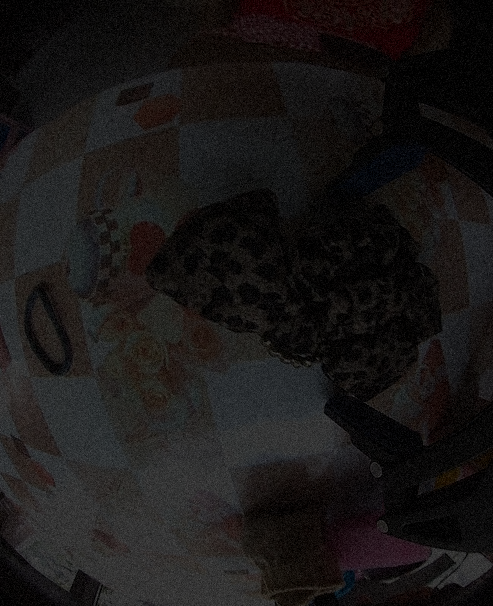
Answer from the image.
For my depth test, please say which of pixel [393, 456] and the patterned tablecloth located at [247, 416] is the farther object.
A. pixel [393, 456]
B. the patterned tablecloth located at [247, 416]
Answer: B. the patterned tablecloth located at [247, 416]
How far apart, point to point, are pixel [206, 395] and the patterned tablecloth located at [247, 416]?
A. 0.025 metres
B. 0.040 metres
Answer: A. 0.025 metres
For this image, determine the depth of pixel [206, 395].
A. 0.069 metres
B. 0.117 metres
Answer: B. 0.117 metres
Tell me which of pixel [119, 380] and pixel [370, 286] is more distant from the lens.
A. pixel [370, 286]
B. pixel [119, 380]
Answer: B. pixel [119, 380]
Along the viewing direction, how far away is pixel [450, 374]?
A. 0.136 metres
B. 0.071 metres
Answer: A. 0.136 metres
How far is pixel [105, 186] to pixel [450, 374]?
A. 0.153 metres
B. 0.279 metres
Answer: B. 0.279 metres
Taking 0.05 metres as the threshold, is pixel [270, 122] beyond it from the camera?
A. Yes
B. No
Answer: A. Yes
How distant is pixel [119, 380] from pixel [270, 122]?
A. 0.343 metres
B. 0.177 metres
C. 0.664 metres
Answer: B. 0.177 metres
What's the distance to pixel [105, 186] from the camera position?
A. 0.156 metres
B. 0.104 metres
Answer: B. 0.104 metres
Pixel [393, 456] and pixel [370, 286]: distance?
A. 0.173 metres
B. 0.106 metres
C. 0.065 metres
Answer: C. 0.065 metres
